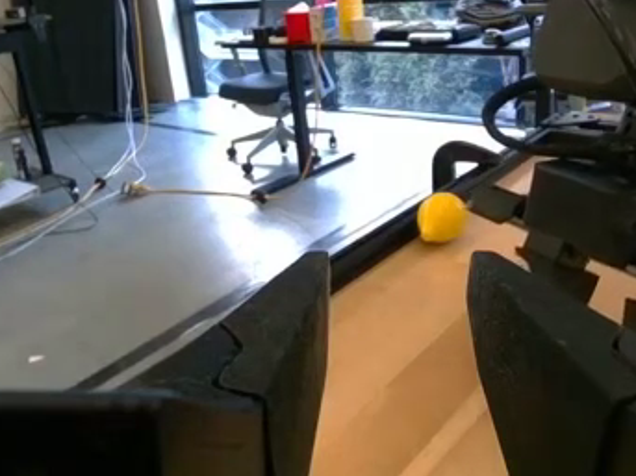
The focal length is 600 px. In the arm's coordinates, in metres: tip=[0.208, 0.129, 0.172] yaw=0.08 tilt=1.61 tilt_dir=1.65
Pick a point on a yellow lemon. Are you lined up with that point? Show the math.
Yellow lemon: at (444, 208)
Going straight down, the gripper lands: below the image
Error right in the image ≈ 0.064 m
Error up in the image ≈ 0.394 m
Image right, in the arm's axes = (cos(yaw), sin(yaw)) = (cos(0.08), sin(0.08)) = (0.997, 0.080)
Image up, in the arm's axes = (-sin(yaw), cos(yaw)) = (-0.080, 0.997)
Move = error right · image right + error up · image up = 0.064 · (0.997, 0.080) + 0.394 · (-0.080, 0.997) = (0.032, 0.398) m
Target = tip + move = (0.208, 0.129) + (0.032, 0.398) = (0.240, 0.527) m
Distance to move = √(0.032² + 0.398²) = 0.399 m
Lined up (within 0.02 m)? 0.399 ≥ 0.02, so no
